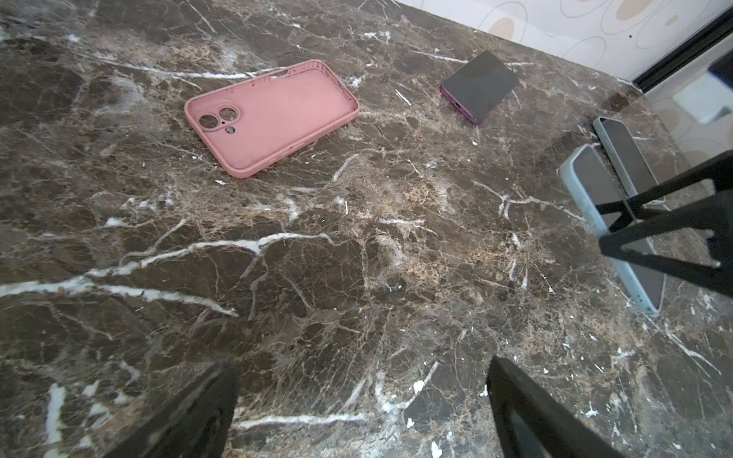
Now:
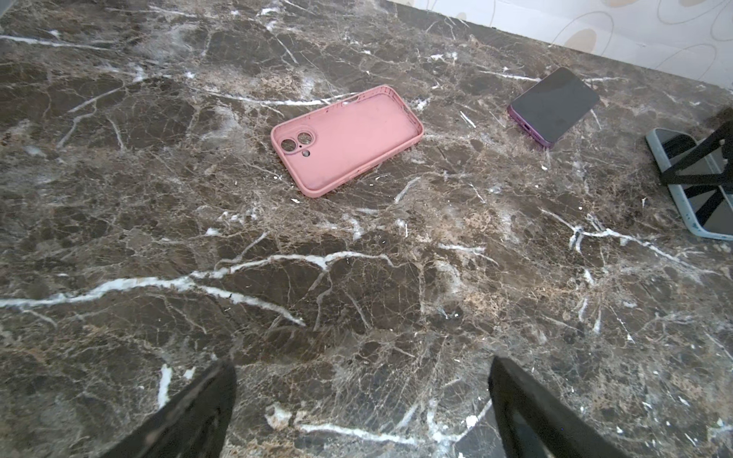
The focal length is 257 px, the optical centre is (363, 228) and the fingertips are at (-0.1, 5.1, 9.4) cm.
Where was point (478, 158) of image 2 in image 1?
[414, 134]
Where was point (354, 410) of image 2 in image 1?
[298, 397]
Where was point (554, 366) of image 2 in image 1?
[491, 323]
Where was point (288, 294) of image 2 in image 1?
[216, 284]
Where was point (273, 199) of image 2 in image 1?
[193, 181]
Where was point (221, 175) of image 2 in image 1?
[124, 156]
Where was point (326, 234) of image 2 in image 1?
[258, 216]
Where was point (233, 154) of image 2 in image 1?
[138, 131]
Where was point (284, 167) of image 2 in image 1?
[205, 146]
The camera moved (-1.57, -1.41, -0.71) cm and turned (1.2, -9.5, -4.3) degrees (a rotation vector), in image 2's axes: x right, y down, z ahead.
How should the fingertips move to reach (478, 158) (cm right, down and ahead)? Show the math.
In image 1: (414, 134)
Lens distortion: small, but non-square pixels can throw off triangulation
Depth ≈ 28.9 cm
Right of the camera ≈ 12.9 cm
Down from the camera ≈ -7.4 cm
From the fingertips = (right, down, depth) − fingertips = (12.9, -7.4, 28.9) − (-0.1, 5.1, 9.4) = (13.0, -12.5, 19.5) cm
Would the fingertips close on that exact spot? no
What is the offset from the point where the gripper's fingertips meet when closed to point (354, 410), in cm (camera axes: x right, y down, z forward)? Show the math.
In image 1: (298, 397)
Lens distortion: small
Corrected for the turn = (298, 397) rotated by (-1.2, 9.5, 4.3) degrees = (329, 396)
Shift in x = 329 − 354 = -25 px
Pixels from centre = 329 − 363 = -34 px
Depth = (focal length × move right − pixels from centre × move ahead) ÷ shift = (257 × (-1.57) − (-34) × (-0.71)) ÷ (-25) = (-403.49 − 24.14) ÷ (-25) = -427.63 ÷ (-25) = 17.1 cm
Right of the camera ≈ -0.6 cm
Down from the camera ≈ 11.3 cm
From the fingertips = (right, down, depth) − fingertips = (-0.6, 11.3, 17.1) − (-0.1, 5.1, 9.4) = (-0.5, 6.2, 7.7) cm
Would the fingertips close on that exact spot? no
